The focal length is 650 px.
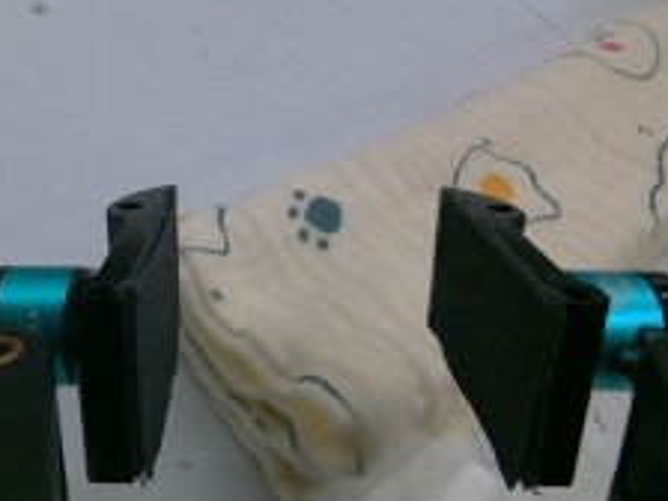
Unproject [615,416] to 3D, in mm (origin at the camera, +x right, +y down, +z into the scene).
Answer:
(73, 43, 184)

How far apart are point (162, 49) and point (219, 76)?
0.022m

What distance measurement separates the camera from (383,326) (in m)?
0.141

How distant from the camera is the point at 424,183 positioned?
18.1cm

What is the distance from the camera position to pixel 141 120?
0.193 metres

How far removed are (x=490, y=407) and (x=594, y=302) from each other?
0.074 ft

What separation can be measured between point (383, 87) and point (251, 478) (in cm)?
14.4

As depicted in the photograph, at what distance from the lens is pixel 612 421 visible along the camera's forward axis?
0.600 feet

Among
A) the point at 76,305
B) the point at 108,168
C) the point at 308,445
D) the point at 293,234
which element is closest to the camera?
the point at 76,305

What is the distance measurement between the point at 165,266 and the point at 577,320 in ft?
0.161

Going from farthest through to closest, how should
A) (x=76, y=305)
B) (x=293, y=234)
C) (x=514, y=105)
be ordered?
(x=514, y=105) > (x=293, y=234) > (x=76, y=305)

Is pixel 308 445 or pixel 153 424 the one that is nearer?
pixel 153 424

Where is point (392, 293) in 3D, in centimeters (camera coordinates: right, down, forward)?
(1.3, 1.0, 15.1)

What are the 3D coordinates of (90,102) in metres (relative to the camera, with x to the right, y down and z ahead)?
(-0.075, -0.046, 0.191)

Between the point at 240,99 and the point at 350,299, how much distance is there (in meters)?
0.094

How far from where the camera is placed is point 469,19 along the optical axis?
0.896ft

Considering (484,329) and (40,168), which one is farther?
(40,168)

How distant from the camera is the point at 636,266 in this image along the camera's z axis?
192mm

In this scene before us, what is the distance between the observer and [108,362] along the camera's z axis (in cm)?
7.0

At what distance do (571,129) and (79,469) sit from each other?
0.557ft

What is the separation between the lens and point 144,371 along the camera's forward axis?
74 mm

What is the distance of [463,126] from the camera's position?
19.6 centimetres

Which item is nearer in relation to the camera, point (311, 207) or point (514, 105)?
point (311, 207)
